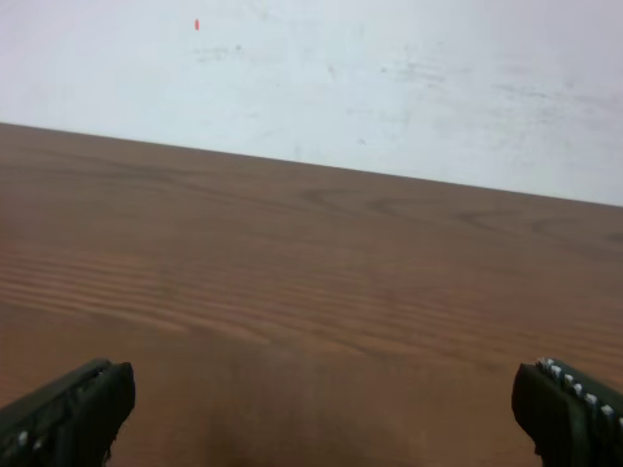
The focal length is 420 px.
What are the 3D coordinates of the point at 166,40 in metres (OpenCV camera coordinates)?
(-0.185, -0.248, 0.547)

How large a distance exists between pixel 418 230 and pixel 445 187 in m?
0.146

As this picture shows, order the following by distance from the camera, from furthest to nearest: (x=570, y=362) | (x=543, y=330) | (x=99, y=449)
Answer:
(x=543, y=330) → (x=570, y=362) → (x=99, y=449)

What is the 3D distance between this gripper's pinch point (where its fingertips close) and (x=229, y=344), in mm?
237

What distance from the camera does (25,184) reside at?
1.600ft

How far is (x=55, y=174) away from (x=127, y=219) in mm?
144

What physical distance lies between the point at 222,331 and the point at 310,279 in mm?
99

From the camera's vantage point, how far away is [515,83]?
53.5 cm

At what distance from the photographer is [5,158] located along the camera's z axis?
1.758 feet

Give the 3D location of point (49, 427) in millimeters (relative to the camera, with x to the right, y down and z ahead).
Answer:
(-43, 32, 70)

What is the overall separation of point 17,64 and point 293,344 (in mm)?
558

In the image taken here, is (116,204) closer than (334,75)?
Yes

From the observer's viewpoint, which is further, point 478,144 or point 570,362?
point 478,144

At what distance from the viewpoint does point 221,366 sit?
0.983ft

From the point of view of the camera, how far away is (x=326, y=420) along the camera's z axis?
0.271 m

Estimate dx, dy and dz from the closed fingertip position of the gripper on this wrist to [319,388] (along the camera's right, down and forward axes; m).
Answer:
(0.003, 0.074, 0.197)

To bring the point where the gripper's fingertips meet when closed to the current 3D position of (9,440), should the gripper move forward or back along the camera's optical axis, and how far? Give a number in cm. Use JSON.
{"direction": "back", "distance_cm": 3.4}

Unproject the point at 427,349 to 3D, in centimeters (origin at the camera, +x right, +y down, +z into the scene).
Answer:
(9.3, 9.3, 33.2)

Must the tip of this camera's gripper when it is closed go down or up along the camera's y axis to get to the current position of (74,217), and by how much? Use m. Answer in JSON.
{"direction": "up", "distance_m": 0.050}

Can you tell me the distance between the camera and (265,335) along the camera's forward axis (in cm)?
32.8

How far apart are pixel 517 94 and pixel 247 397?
501 mm

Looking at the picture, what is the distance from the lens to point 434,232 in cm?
48.6

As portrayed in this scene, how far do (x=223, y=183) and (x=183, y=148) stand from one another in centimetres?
12.3

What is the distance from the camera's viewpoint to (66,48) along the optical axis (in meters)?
0.564

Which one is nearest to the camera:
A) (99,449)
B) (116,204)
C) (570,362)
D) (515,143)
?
(99,449)

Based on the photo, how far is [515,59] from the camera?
0.520 meters

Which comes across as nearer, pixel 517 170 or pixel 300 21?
pixel 300 21
